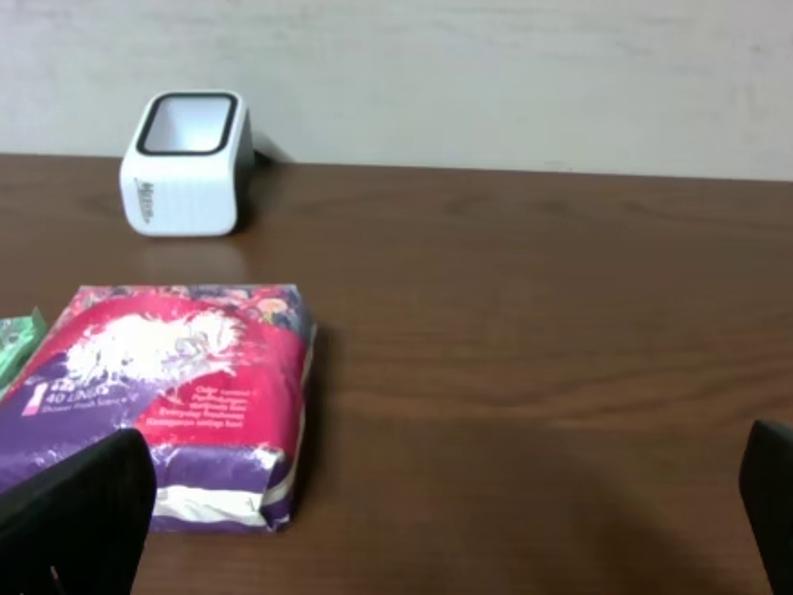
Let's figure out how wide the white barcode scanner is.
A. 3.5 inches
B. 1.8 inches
A
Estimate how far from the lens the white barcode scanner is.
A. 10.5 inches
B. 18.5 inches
B
